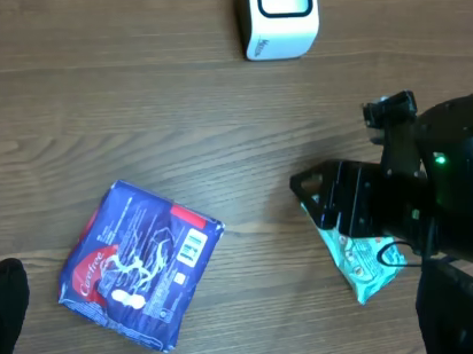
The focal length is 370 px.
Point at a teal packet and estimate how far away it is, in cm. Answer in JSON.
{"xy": [354, 251], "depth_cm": 41.7}
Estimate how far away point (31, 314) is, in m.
0.368
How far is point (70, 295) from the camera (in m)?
0.330
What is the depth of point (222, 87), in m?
0.481
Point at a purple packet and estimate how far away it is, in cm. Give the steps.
Position in the image: (139, 257)
Endpoints: (110, 327), (165, 200)
Size in the image = sqrt((165 - 110)^2 + (327 - 200)^2) = 138 px
True size: about 12.3 cm
Distance from the camera = focal length * true size / size in the image = 370 * 12.3 / 138 = 33.0 cm
